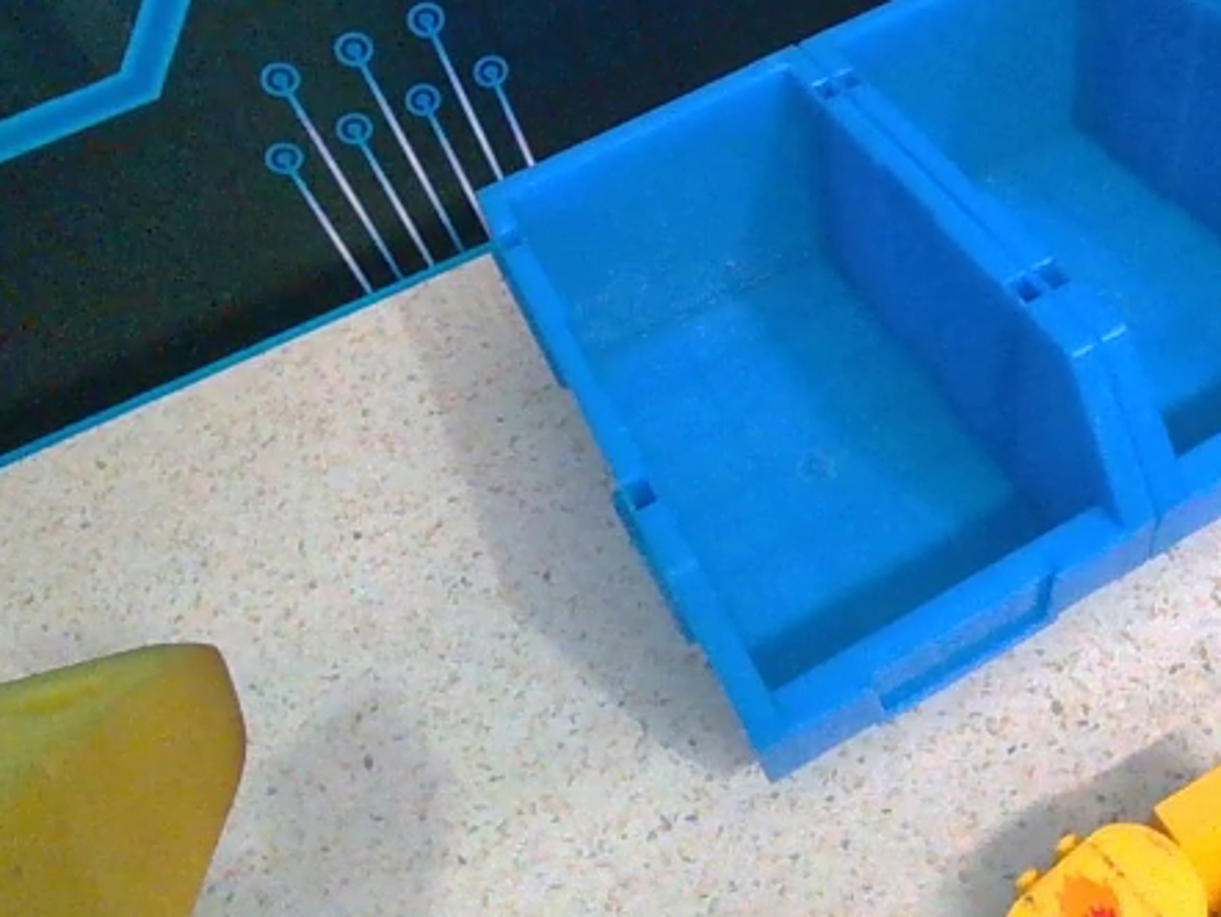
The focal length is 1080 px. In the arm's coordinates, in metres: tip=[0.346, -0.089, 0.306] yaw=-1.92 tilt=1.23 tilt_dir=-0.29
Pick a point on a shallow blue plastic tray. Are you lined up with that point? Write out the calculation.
Shallow blue plastic tray: pixel (1034, 266)
Going straight down, the gripper lands: below the picture
Error right in the picture: about 0.063 m
Error up in the picture: about 0.220 m
Picture right, in the arm's axes = (cos(yaw), sin(yaw)) = (cos(-1.92), sin(-1.92)) = (-0.342, -0.940)
Picture up, in the arm's axes = (-sin(yaw), cos(yaw)) = (0.940, -0.342)
Move = error right * picture right + error up * picture up = 0.063 * (-0.342, -0.940) + 0.220 * (0.940, -0.342) = (0.185, -0.134) m
Goal = tip + move = (0.346, -0.089) + (0.185, -0.134) = (0.531, -0.223) m
Length of the move = sqrt(0.185^2 + (-0.134)^2) = 0.228 m
Lined up (within 0.02 m)? 0.228 >= 0.02, so no
